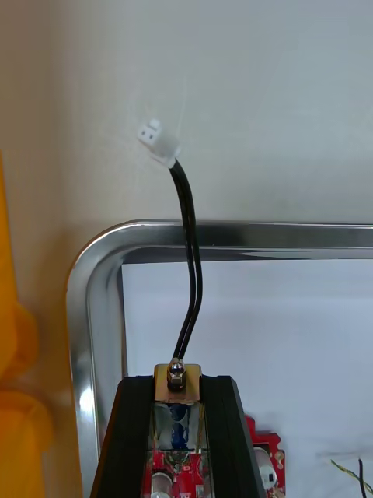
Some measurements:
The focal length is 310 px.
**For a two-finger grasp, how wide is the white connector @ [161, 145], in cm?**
The white connector @ [161, 145]: about 1.3 centimeters.

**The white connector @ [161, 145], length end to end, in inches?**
Approximately 0.9 inches.

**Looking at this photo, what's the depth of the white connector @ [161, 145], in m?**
Around 0.153 meters.

